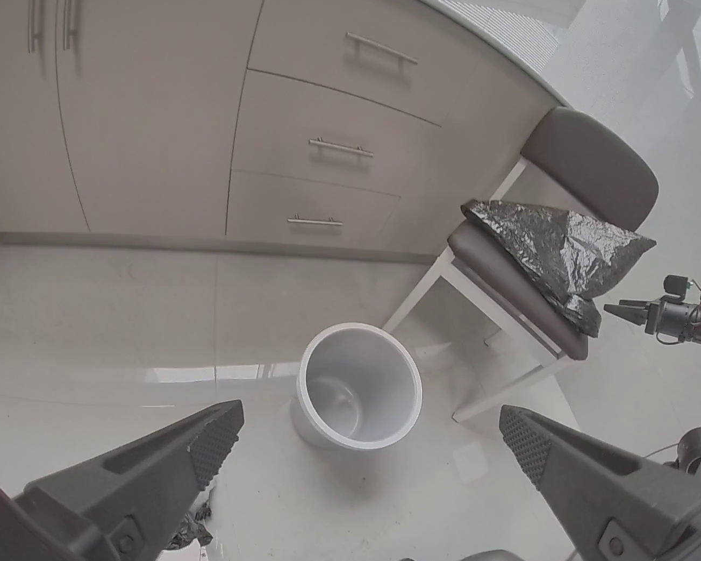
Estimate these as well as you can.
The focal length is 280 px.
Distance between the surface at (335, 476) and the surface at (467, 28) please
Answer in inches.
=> Approximately 39.3in.
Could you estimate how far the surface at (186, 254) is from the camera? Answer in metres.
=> 0.778m from the camera.
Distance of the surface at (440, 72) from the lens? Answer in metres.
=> About 0.480m.
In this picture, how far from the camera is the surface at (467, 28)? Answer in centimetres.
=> That's 40.1cm.
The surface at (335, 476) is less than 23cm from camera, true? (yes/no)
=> No
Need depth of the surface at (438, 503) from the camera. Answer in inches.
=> I'd say 22.7in.
